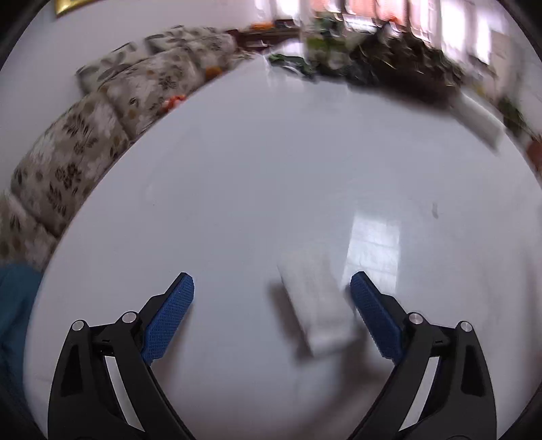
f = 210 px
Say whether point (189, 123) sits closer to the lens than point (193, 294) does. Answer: nope
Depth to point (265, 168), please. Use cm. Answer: By my estimate, point (265, 168) is 18.0 cm from the camera.
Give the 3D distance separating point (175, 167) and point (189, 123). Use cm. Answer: Taking depth into account, point (175, 167) and point (189, 123) are 10.5 cm apart.
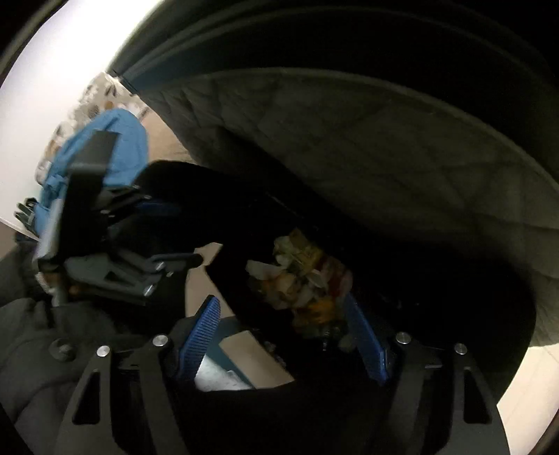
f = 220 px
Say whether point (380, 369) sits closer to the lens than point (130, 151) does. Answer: yep
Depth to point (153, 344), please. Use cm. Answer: By my estimate, point (153, 344) is 6.6 cm from the camera.
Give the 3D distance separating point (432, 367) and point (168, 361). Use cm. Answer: Taking depth into account, point (432, 367) and point (168, 361) are 9.6 cm apart.
